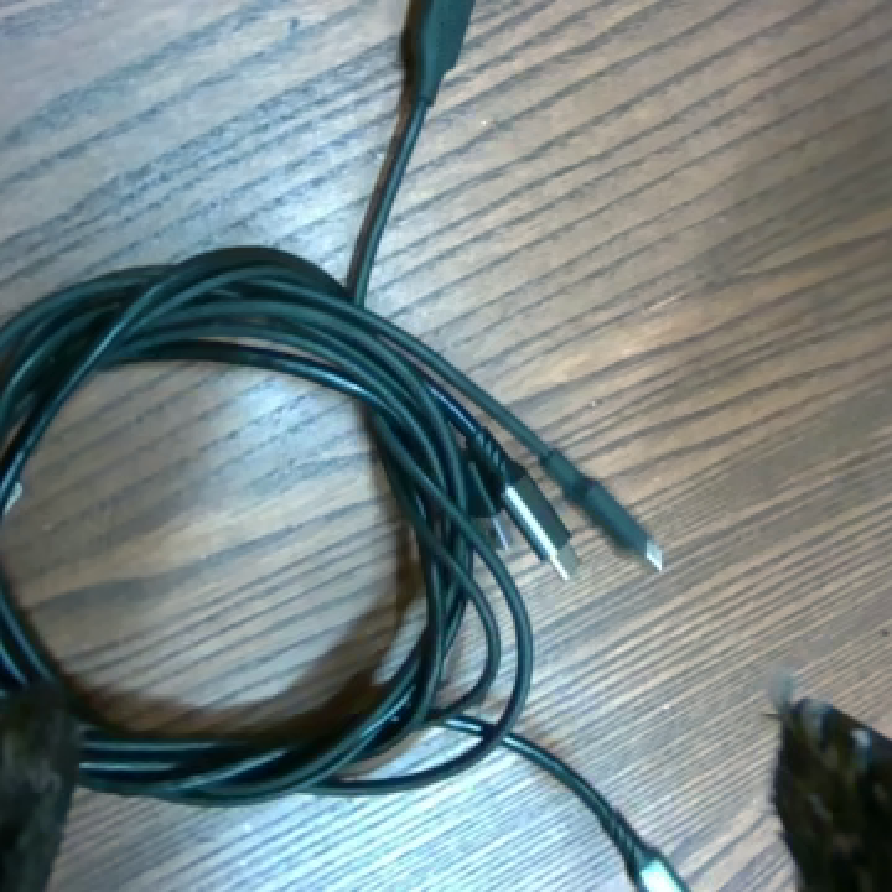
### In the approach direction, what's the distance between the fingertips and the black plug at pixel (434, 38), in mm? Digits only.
156

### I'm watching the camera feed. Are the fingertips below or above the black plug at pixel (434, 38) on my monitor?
below

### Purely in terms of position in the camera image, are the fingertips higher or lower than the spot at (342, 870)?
higher

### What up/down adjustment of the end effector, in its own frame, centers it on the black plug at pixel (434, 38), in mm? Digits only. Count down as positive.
-76

